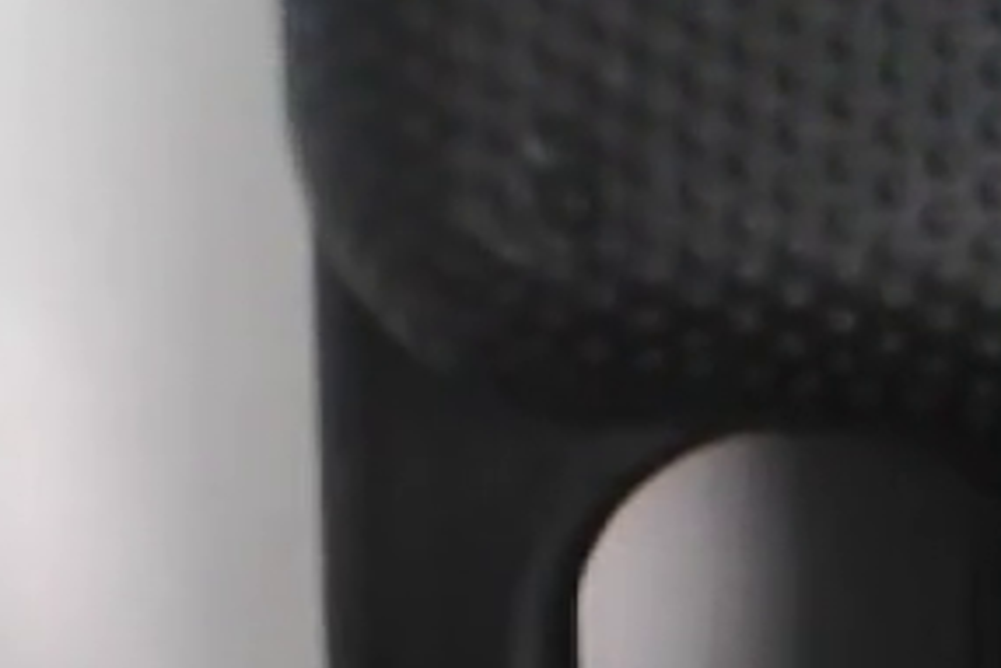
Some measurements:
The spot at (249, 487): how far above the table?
about 0.0 centimeters
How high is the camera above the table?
about 12.3 centimeters
